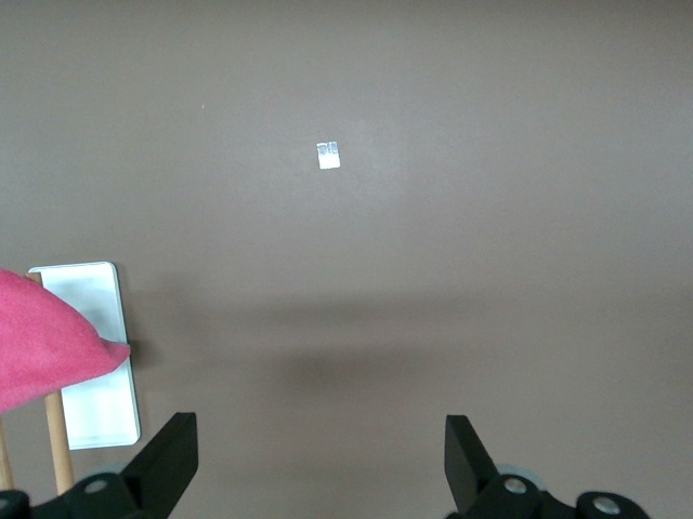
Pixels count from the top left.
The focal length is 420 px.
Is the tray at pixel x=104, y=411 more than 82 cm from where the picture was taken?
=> No.
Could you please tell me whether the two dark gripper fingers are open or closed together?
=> The gripper fingers are open, with a wide gap between them.
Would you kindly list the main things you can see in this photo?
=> In view are a pink cloth, wooden rods, a white rectangular tray-like object, a small whitish sticker-like square and two black gripper fingers, all against a plain greyish surface.
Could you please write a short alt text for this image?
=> A robot gripper's view of a plain grey-brown surface, with pink fabric and a pale rectangular object at the left.
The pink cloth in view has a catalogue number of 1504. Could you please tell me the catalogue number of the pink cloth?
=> The catalogue number of the pink cloth is 1504.
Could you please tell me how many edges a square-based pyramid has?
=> Eight edges
